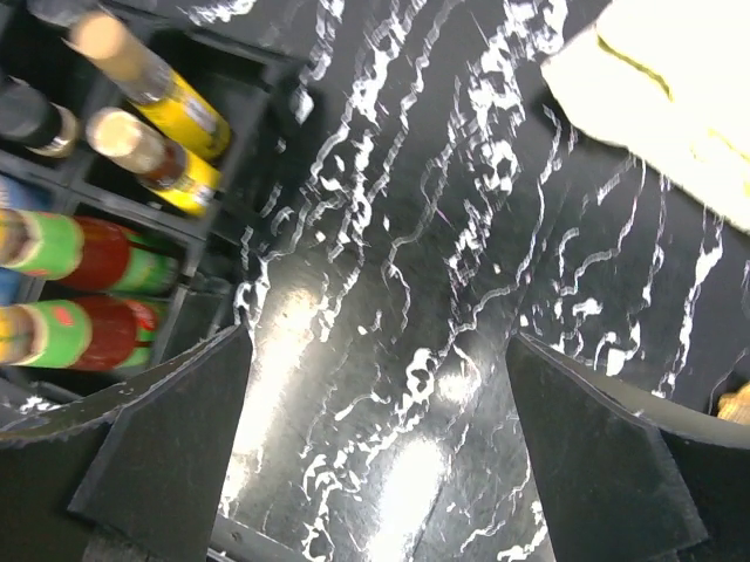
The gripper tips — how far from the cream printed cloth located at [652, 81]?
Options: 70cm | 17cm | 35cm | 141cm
35cm
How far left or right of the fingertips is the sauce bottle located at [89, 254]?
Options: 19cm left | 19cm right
19cm left
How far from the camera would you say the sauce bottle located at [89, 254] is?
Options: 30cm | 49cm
30cm
